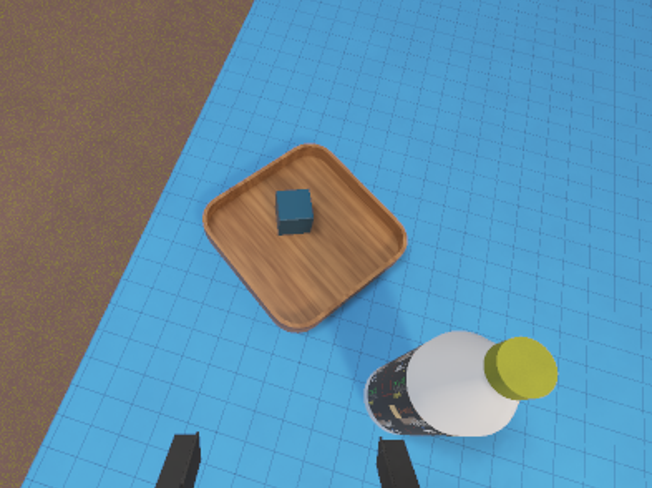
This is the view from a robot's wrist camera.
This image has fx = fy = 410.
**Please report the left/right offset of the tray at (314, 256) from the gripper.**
24 millimeters to the right

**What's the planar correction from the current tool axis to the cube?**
3 millimeters to the right, 21 millimeters up

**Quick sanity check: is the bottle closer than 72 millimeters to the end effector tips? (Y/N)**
N

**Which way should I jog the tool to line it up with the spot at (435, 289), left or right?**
right

